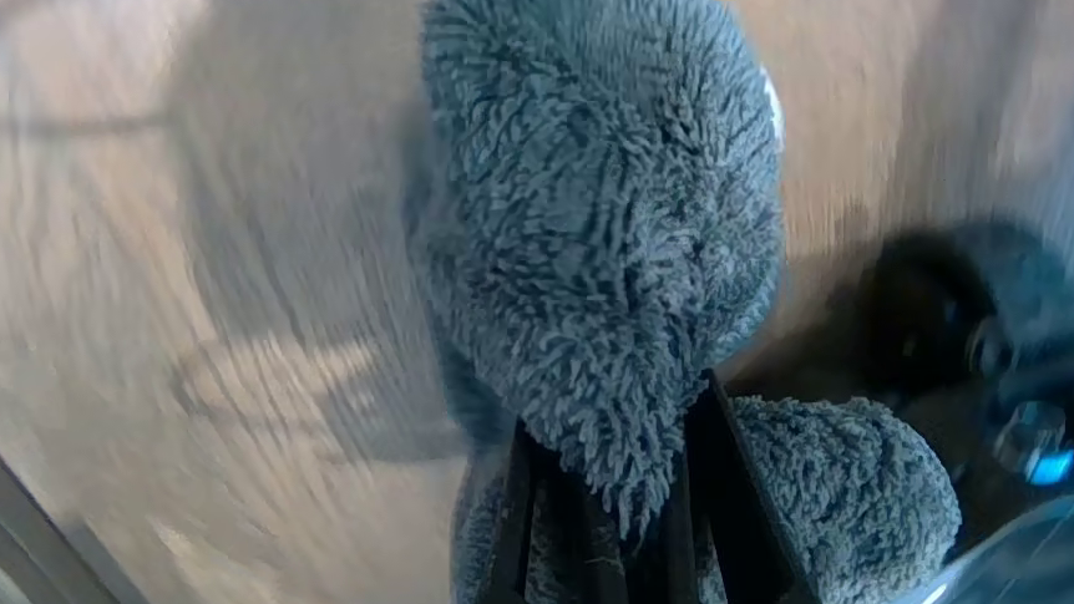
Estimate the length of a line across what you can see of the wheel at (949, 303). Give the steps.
Real size: about 12.0 cm
Edges: (865, 324), (1065, 275)
Size in the image = sqrt((1065 - 865)^2 + (324 - 275)^2) = 206 px
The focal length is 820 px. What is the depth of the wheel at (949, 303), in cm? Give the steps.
Distance = focal length * real size / size in the image = 820 * 12.0 / 206 = 47.8 cm
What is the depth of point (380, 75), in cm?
40.4
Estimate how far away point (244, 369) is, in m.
0.490
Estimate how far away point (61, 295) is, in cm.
43.4
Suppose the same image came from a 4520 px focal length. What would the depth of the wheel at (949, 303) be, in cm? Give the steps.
Distance = focal length * real size / size in the image = 4520 * 12.0 / 206 = 263.3 cm
